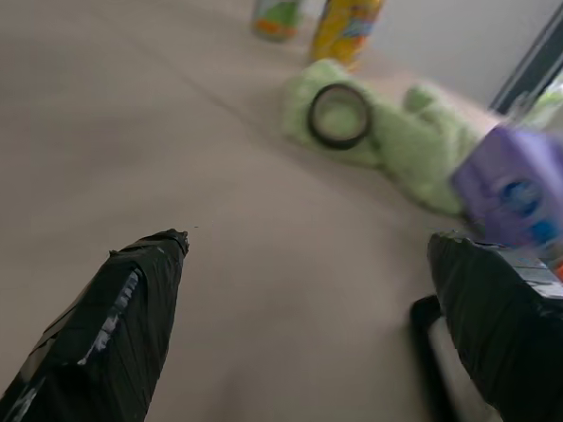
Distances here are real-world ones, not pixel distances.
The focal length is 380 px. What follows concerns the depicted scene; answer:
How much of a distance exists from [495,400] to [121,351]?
0.069 metres

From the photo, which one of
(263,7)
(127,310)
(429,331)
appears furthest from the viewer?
(263,7)

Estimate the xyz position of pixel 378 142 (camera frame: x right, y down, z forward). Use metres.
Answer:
(0.077, -0.054, 0.299)

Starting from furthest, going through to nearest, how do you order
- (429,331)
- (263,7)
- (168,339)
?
(263,7), (429,331), (168,339)

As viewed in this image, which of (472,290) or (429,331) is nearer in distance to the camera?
(472,290)

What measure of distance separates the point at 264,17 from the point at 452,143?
28.1cm

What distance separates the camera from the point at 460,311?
8.5 cm

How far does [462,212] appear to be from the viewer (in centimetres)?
28.9

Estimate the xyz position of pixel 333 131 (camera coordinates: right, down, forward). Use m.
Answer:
(0.041, -0.062, 0.295)

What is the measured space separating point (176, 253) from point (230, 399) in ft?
0.180

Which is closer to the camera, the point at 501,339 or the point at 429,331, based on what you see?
the point at 501,339

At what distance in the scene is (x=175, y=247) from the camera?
0.094 metres

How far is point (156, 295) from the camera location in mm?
78

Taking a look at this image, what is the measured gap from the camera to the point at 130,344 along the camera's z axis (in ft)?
0.210

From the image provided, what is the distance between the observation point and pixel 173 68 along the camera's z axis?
33.2 centimetres

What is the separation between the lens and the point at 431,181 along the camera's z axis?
0.288m

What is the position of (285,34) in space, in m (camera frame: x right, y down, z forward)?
(0.006, -0.220, 0.465)

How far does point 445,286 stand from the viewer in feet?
0.304

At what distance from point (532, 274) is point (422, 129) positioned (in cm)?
24.6

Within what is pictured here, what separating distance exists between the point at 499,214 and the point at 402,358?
0.455 ft

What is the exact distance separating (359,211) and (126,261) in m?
0.206

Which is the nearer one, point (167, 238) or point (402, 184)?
point (167, 238)

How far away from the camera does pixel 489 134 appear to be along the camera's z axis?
273mm
